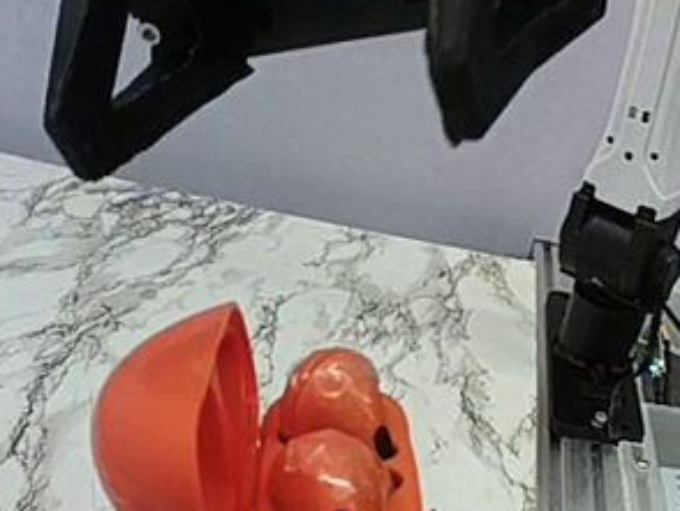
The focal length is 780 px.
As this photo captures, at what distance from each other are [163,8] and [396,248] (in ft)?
1.930

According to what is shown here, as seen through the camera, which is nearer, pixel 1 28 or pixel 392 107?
pixel 392 107

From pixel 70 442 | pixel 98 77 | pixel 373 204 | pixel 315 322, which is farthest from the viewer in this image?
pixel 373 204

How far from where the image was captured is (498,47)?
11.1 centimetres

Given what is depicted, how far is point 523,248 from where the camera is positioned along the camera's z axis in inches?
31.52

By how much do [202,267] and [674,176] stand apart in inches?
15.31

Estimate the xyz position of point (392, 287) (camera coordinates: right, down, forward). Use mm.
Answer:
(45, 28, 675)

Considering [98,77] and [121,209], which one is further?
[121,209]

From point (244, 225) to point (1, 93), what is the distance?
1.223ft

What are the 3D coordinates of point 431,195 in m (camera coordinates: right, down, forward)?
(0.093, -0.061, 0.792)

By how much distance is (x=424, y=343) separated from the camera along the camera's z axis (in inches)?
23.65

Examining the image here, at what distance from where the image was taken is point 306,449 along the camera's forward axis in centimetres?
8.6

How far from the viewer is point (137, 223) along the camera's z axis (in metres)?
0.720

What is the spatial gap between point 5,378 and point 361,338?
0.264m

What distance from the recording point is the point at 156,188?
79.6cm

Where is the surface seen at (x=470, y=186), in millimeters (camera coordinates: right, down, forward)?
(132, -69, 780)

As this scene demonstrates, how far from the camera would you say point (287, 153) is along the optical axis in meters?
0.804

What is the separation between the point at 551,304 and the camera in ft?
2.196

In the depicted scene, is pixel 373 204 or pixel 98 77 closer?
pixel 98 77

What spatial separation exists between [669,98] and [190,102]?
0.403 meters

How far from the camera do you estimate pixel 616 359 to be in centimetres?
56.2

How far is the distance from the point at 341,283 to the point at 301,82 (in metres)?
0.225

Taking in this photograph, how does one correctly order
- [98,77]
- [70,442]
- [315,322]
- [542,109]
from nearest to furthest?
[98,77]
[70,442]
[315,322]
[542,109]
